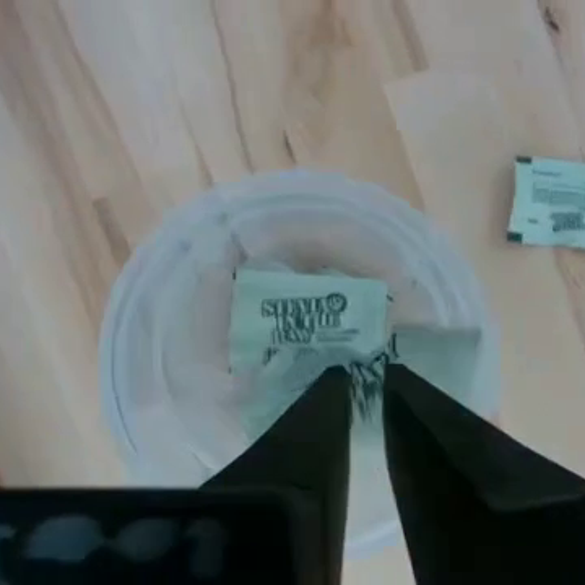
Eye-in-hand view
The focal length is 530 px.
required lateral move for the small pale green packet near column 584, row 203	right
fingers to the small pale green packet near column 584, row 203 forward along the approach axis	4.8 in
